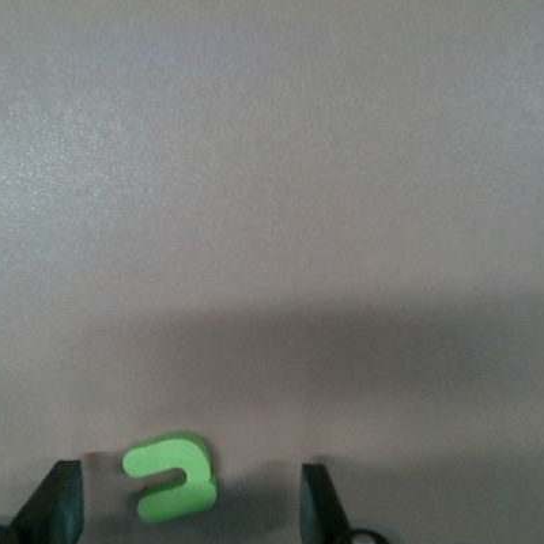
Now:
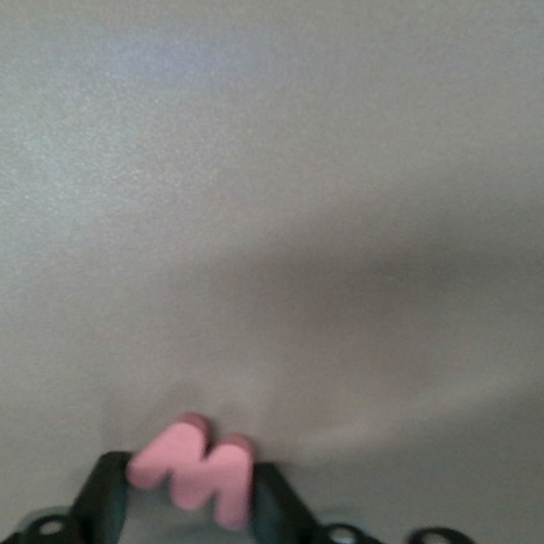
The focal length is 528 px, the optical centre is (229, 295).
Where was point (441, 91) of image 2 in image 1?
[526, 406]
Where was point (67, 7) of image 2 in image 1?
[240, 254]
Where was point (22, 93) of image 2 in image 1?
[178, 312]
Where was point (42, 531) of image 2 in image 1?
on the gripper
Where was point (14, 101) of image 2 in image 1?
[169, 316]
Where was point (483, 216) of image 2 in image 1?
[535, 509]
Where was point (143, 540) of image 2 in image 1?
out of view
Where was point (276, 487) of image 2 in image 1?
on the gripper
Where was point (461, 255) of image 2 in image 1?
[512, 534]
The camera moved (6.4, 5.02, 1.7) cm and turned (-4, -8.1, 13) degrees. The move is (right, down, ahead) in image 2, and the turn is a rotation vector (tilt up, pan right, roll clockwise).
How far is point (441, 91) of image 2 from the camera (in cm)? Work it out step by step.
Same point in image 1: (526, 406)
Lens distortion: small
With the camera's turn undone = (526, 406) rotated by (4, 8.1, -13) degrees = (645, 293)
Shift in x = 645 - 441 = 204 px
Pixels from centre = 645 - 229 = 416 px
Depth = (focal length × move right - pixels from centre × move ahead) / shift = (528 × 6.4 - 416 × 1.7) / 204 = (3379.2 - 707.2) / 204 = 2672 / 204 = 13.1 cm
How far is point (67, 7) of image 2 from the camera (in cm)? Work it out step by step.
Same point in image 1: (240, 254)
Lens distortion: small
With the camera's turn undone = (240, 254) rotated by (4, 8.1, -13) degrees = (301, 206)
Shift in x = 301 - 67 = 234 px
Pixels from centre = 301 - 229 = 72 px
Depth = (focal length × move right - pixels from centre × move ahead) / shift = (528 × 6.4 - 72 × 1.7) / 234 = (3379.2 - 122.4) / 234 = 3256.8 / 234 = 13.9 cm
